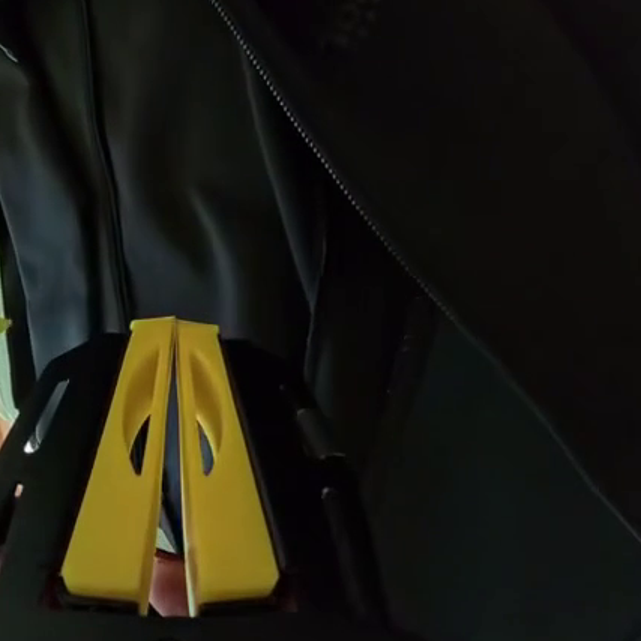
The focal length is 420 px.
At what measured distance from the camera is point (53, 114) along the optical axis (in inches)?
11.37

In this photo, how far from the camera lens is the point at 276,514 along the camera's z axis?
7.0 centimetres

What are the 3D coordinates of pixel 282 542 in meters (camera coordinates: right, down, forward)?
(-0.004, 0.037, 0.066)

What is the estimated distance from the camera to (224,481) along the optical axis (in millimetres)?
73

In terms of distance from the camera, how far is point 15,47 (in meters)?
0.268

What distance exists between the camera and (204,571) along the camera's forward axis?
0.058m

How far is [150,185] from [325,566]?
0.255 metres

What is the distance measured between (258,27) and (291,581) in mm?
135

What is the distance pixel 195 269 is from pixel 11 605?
9.12 inches

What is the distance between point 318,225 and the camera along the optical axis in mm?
183

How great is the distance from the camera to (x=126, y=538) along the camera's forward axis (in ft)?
0.189

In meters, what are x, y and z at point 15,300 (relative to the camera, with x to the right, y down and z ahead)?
(-0.366, -0.028, 0.420)

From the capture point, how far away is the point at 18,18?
0.264m

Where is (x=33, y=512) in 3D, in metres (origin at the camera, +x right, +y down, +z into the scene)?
(-0.046, 0.033, 0.054)

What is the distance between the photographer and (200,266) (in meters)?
0.255
